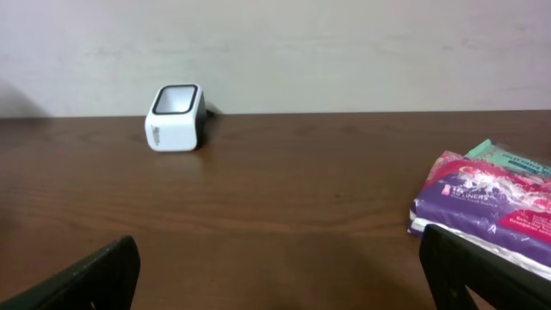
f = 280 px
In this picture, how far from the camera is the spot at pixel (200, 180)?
From the lens, the spot at pixel (200, 180) is about 41.7 cm away.
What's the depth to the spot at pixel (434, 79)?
From where the picture was taken, the spot at pixel (434, 79) is about 55.6 cm away.
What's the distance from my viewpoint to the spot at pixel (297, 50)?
The spot at pixel (297, 50) appears at a camera distance of 54.8 cm.
